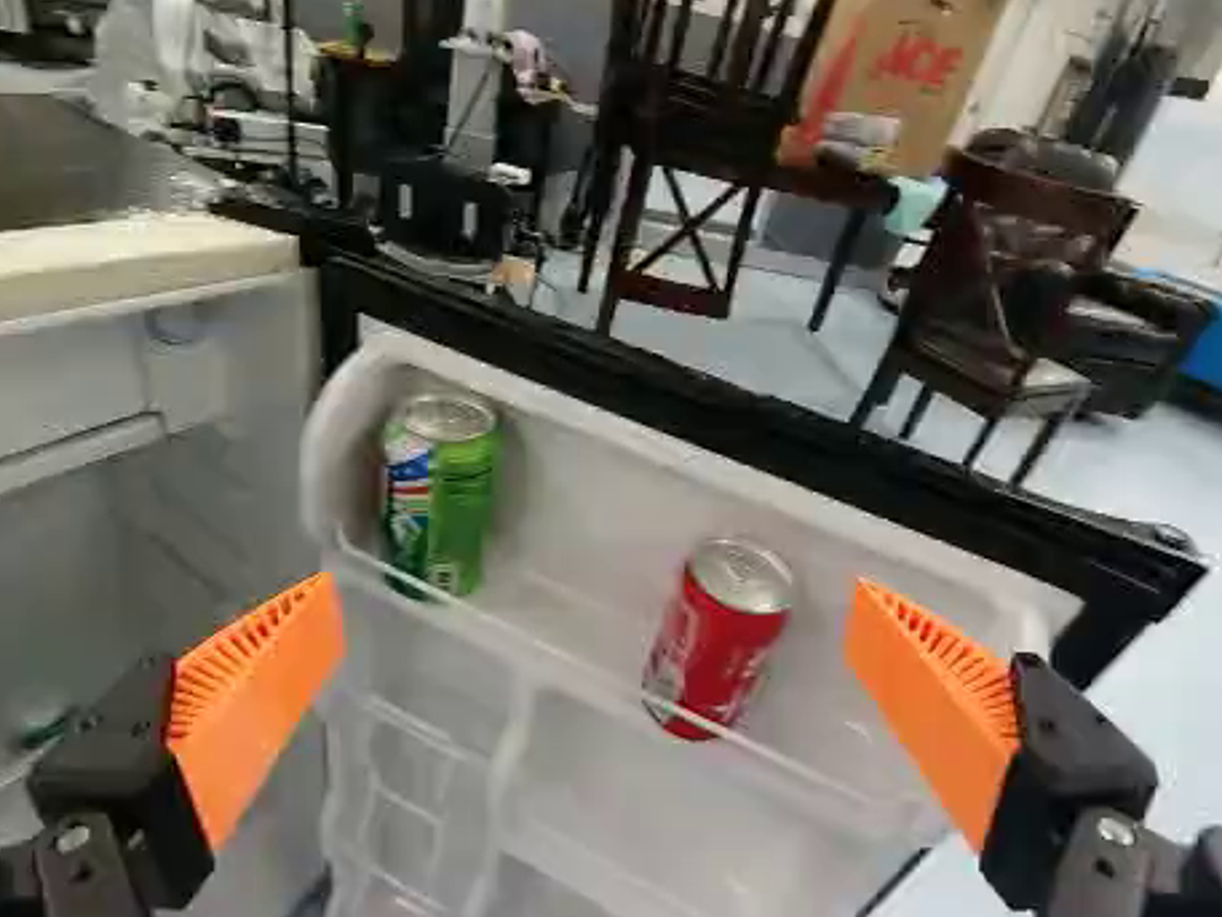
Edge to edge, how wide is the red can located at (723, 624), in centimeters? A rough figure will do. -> approximately 5 centimeters
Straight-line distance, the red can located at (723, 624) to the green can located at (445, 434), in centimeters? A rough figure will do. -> approximately 17 centimeters
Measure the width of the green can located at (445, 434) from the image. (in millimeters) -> approximately 57 millimeters
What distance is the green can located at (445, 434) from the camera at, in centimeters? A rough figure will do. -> approximately 33 centimeters
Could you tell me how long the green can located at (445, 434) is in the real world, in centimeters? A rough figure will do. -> approximately 11 centimeters
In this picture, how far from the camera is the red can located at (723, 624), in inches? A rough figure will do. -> approximately 12 inches
